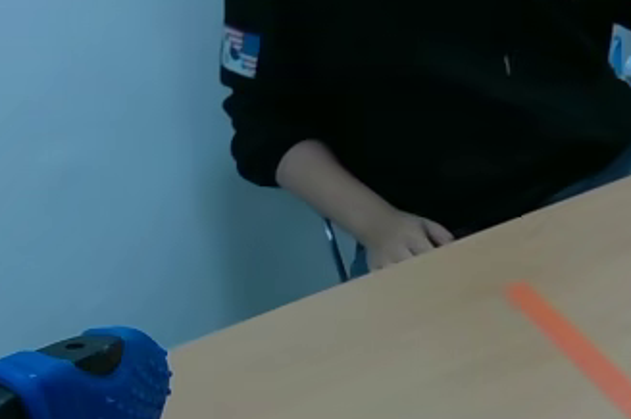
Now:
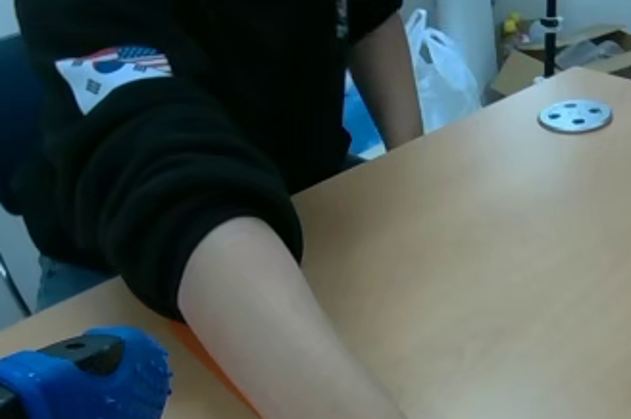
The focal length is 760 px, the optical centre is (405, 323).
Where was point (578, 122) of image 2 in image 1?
out of view
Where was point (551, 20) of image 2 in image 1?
out of view
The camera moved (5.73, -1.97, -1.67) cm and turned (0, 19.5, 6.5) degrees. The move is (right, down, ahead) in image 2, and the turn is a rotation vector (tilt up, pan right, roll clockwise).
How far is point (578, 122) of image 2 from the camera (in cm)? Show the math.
In image 1: out of view, so can't triangulate
Estimated depth ≈ 78.1 cm
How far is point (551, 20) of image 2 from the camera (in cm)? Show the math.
In image 1: out of view, so can't triangulate
Estimated depth ≈ 168.9 cm
